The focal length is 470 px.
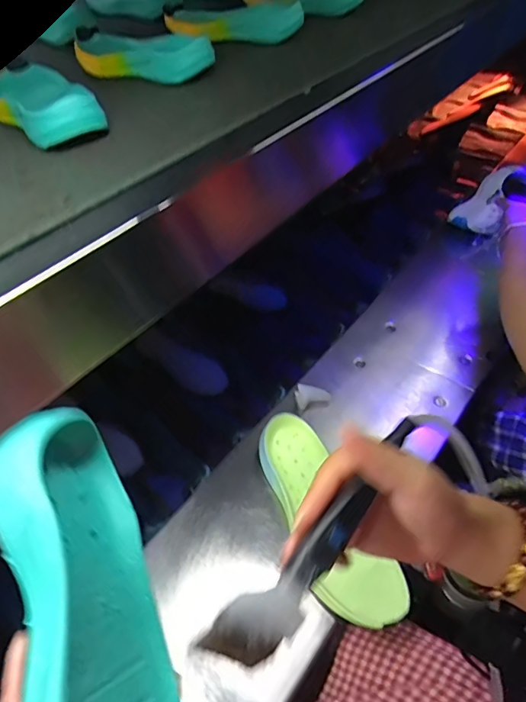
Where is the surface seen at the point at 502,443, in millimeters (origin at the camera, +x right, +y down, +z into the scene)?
(444, 172, 880)

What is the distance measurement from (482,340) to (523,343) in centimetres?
22.5

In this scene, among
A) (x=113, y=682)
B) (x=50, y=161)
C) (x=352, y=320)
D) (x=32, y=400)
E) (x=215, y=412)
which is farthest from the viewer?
(x=352, y=320)

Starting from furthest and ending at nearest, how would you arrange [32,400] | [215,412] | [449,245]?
1. [449,245]
2. [215,412]
3. [32,400]

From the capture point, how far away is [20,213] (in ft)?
1.248

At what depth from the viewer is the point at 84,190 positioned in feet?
1.316

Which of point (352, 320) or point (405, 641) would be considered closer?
point (405, 641)

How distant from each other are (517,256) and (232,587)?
0.671 metres

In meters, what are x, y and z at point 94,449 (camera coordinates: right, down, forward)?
(-0.104, 0.060, 0.291)

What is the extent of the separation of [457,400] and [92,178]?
2.043 feet

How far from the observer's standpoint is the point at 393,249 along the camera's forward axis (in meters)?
1.150

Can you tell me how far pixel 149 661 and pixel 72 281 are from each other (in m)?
0.591

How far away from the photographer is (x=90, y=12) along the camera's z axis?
915 mm

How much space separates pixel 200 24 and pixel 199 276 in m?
0.370

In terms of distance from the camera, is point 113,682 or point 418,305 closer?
point 113,682

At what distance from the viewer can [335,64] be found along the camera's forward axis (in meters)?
0.548

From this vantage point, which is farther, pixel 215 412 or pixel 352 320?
pixel 352 320

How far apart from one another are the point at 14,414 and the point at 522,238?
2.701ft

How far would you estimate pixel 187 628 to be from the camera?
0.553 metres

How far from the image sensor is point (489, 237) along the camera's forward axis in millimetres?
1056

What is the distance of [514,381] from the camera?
2.733ft

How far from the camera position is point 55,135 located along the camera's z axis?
0.456 m

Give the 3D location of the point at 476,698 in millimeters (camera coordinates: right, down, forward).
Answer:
(211, 344, 470)
